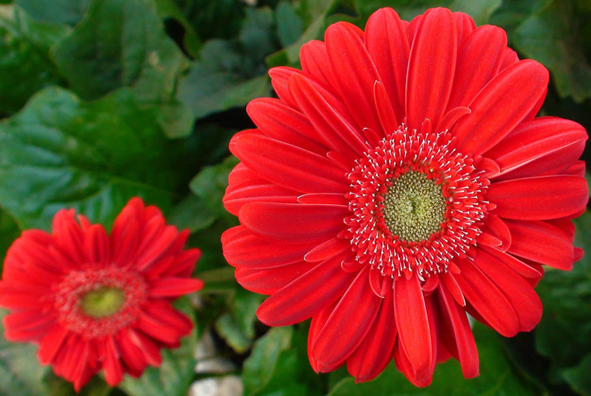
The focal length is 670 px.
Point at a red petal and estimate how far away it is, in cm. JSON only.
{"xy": [431, 67], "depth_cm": 16.8}
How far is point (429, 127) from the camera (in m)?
0.178
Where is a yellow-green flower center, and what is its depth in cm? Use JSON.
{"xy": [413, 207], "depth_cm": 18.7}
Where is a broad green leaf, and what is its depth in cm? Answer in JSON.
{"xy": [230, 68], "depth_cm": 27.1}
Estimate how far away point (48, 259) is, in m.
0.217
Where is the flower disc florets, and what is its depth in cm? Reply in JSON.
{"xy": [414, 204], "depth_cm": 18.8}
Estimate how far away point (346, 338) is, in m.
0.169
